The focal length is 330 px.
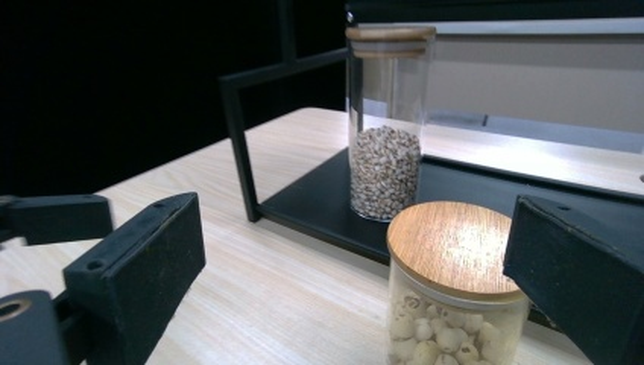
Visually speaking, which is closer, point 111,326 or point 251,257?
point 111,326

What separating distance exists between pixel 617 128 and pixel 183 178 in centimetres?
186.9

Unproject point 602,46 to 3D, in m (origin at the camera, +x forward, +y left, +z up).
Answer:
(1.423, -1.214, 0.590)

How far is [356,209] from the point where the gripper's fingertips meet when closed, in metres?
0.23

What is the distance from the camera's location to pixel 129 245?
0.218ft

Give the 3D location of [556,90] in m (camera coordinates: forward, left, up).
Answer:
(1.575, -1.127, 0.443)

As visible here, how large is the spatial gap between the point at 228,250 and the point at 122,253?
0.853ft

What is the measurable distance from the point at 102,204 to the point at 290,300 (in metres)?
0.15

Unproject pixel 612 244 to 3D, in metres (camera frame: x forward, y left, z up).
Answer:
(0.067, -0.059, -0.012)

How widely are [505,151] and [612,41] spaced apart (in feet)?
4.67

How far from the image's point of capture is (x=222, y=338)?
227 mm

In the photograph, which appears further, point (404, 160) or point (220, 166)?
point (220, 166)

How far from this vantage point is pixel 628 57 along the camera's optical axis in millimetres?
1387

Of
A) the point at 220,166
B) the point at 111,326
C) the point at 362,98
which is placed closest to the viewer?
the point at 111,326

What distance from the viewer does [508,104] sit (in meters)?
1.72

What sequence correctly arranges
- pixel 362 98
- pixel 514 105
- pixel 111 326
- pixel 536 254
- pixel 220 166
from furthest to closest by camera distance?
pixel 514 105 > pixel 220 166 > pixel 362 98 > pixel 536 254 > pixel 111 326

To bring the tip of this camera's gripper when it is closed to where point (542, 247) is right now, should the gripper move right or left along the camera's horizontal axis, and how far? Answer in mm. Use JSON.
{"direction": "right", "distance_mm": 46}

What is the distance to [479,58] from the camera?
1728 millimetres

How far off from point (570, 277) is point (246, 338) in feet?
0.68

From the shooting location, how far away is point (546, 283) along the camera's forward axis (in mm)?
81

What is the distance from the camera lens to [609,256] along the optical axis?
6.5 cm

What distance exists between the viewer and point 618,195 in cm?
35.5

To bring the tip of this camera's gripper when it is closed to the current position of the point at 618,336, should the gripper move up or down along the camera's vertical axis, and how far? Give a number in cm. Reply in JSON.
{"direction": "down", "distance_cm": 2.4}

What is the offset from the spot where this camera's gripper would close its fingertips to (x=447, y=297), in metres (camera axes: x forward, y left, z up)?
(0.037, -0.048, -0.045)

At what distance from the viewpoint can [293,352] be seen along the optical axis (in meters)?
0.22

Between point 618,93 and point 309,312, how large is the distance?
1.85m

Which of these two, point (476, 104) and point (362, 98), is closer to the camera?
point (362, 98)
